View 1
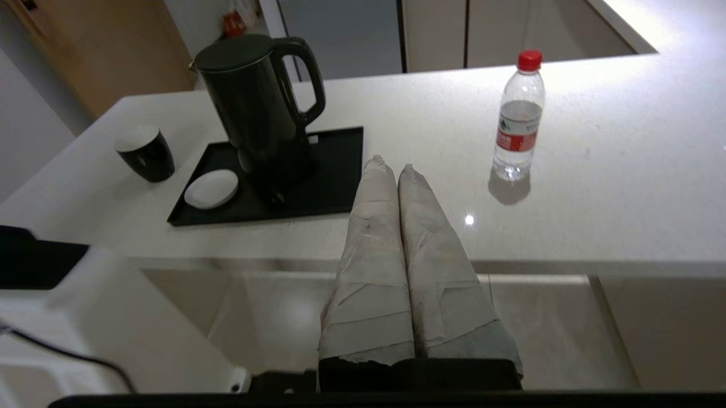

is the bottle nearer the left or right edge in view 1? right
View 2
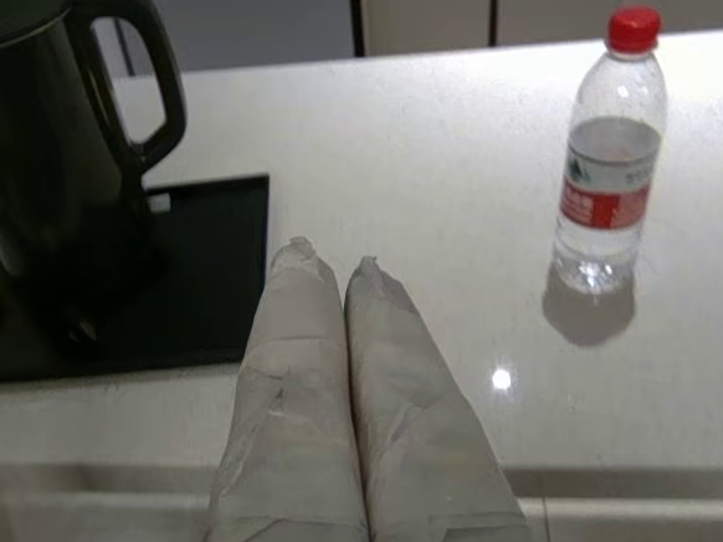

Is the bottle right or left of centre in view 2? right
